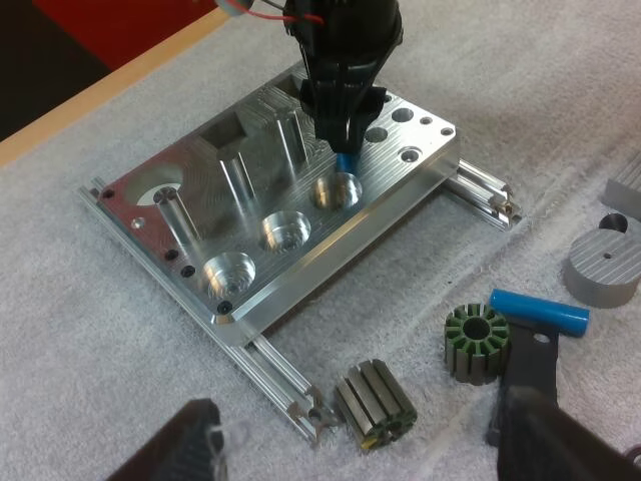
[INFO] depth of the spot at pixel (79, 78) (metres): 1.01
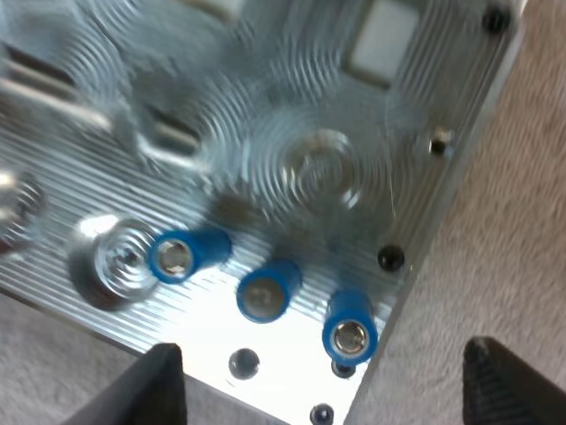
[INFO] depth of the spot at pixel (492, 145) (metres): 0.27
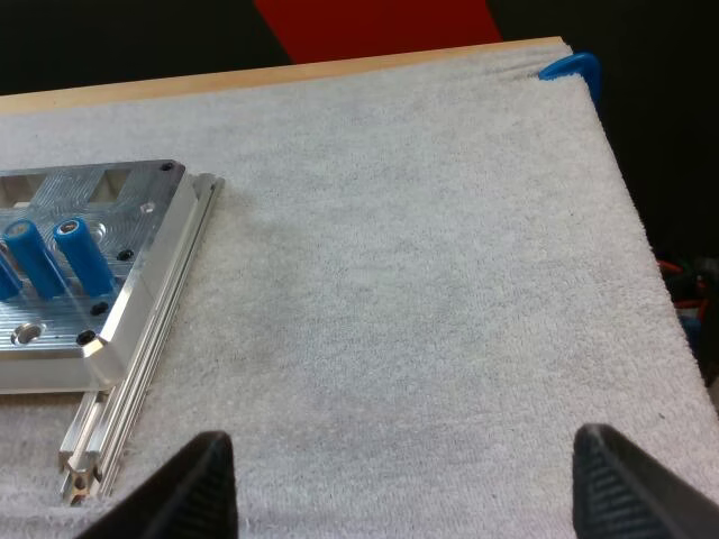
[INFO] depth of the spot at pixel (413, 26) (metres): 0.99
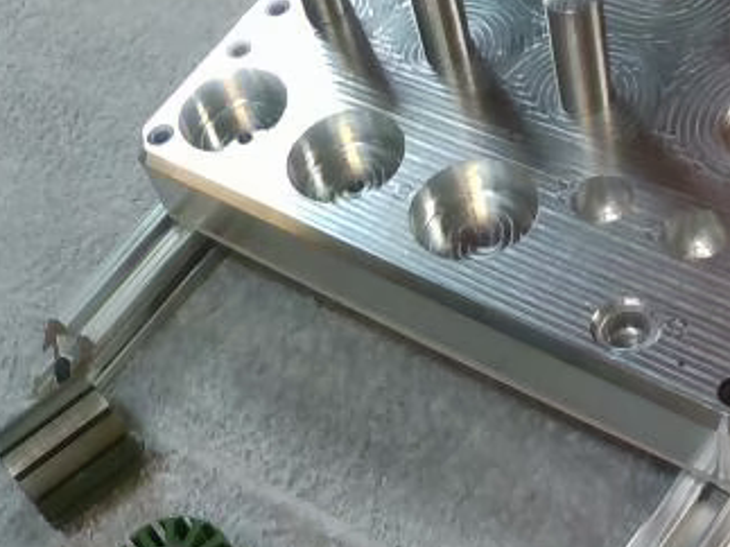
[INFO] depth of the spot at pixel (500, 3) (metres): 0.49
